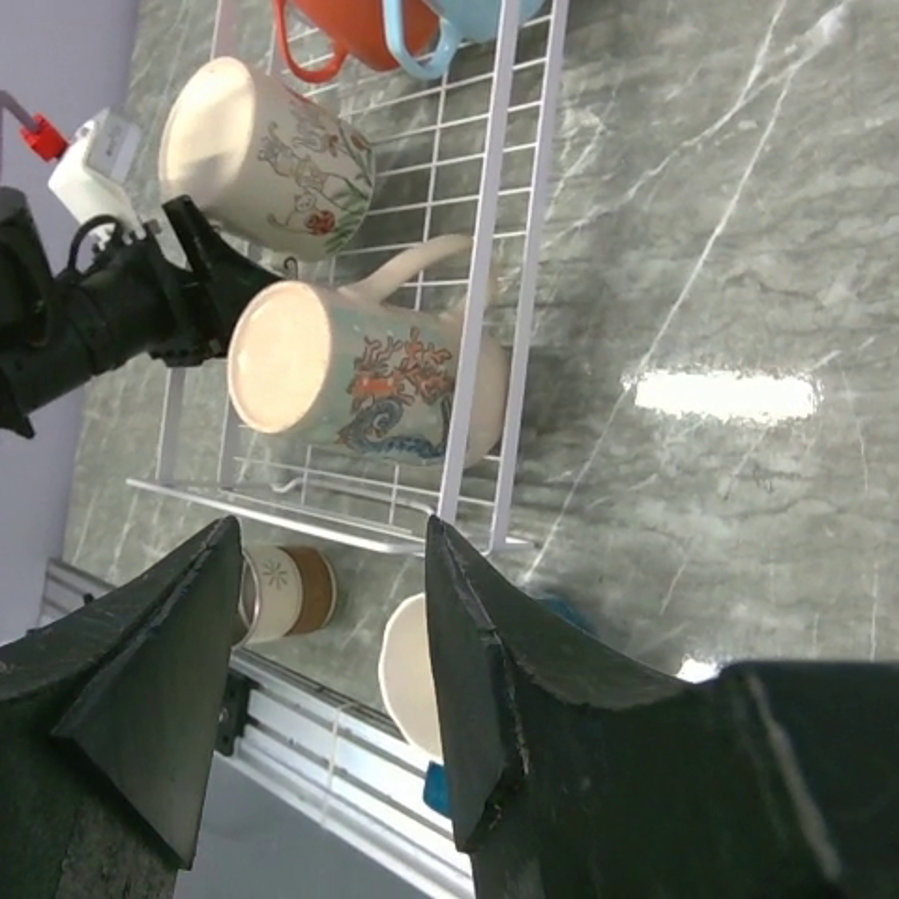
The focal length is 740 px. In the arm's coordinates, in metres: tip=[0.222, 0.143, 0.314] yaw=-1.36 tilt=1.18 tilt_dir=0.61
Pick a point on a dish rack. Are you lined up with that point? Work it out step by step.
Dish rack: pixel (371, 504)
Going straight down, the gripper lands at: (772, 547)
Error right in the picture ≈ -0.267 m
Error up in the picture ≈ 0.034 m
Picture right, in the arm's axes = (cos(yaw), sin(yaw)) = (cos(-1.36), sin(-1.36)) = (0.209, -0.978)
Picture up, in the arm's axes = (-sin(yaw), cos(yaw)) = (0.978, 0.209)
Move = error right × picture right + error up × picture up = -0.267 × (0.209, -0.978) + 0.034 × (0.978, 0.209) = (-0.023, 0.268) m
Target = tip + move = (0.222, 0.143) + (-0.023, 0.268) = (0.199, 0.411) m
Distance to move = √((-0.023)² + 0.268²) = 0.269 m
Lined up (within 0.02 m)? 0.269 ≥ 0.02, so no
